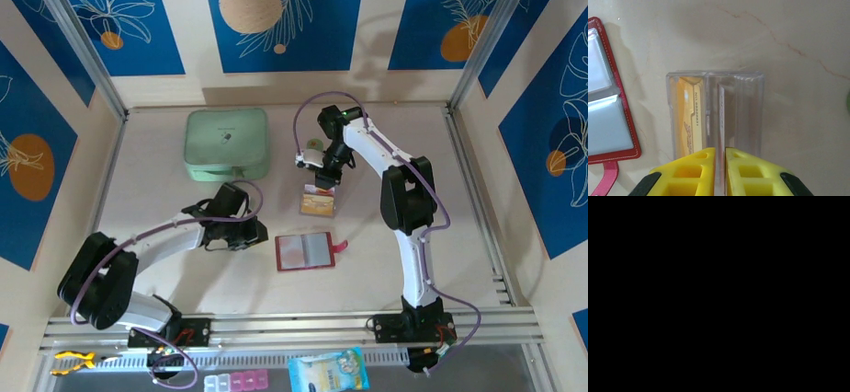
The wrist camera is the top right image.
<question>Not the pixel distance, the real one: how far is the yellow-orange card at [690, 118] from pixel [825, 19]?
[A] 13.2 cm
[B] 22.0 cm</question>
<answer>A</answer>
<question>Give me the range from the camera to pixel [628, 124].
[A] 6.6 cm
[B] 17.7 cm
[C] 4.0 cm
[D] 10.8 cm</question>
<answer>B</answer>
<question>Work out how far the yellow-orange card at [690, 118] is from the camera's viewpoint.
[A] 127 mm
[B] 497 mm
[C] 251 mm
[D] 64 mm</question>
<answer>A</answer>
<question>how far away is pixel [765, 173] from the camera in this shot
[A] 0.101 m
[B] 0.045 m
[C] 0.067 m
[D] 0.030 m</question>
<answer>C</answer>
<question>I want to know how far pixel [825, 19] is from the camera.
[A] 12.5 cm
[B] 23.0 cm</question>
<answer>A</answer>
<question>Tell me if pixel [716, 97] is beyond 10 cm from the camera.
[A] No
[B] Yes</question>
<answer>B</answer>
